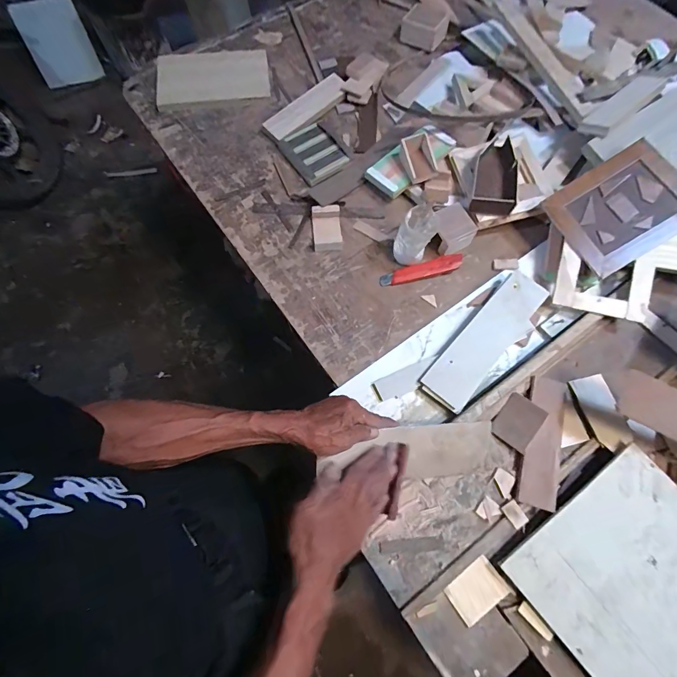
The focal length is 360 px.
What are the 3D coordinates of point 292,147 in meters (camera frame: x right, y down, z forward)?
(-0.092, -0.381, 0.716)

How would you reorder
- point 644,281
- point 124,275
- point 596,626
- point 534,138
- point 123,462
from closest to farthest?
point 123,462 < point 596,626 < point 644,281 < point 534,138 < point 124,275

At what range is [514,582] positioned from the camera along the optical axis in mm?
474

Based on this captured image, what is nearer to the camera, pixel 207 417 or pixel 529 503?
pixel 207 417

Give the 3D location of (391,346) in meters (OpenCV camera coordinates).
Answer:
(0.088, 0.013, 0.600)

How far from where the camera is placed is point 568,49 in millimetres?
768

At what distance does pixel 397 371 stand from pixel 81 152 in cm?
180.7

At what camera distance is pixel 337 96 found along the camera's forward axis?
753 millimetres

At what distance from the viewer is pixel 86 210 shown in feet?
4.987

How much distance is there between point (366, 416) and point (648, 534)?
0.410 m

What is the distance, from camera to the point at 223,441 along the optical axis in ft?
1.335

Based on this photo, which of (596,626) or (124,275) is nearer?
(596,626)

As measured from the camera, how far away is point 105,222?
5.063 ft

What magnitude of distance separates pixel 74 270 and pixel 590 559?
1.822 metres

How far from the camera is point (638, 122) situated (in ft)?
2.098

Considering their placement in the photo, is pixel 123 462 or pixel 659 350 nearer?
pixel 123 462

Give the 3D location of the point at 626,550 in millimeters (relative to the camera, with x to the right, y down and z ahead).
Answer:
(382, 282, 478)

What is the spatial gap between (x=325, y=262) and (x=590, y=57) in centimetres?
72.0

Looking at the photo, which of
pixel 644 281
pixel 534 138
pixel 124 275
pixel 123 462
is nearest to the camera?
pixel 123 462

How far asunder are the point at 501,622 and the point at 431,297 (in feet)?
1.566

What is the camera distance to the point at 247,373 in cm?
128.6

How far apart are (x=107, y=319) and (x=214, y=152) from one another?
1.031m

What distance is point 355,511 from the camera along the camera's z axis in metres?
0.415
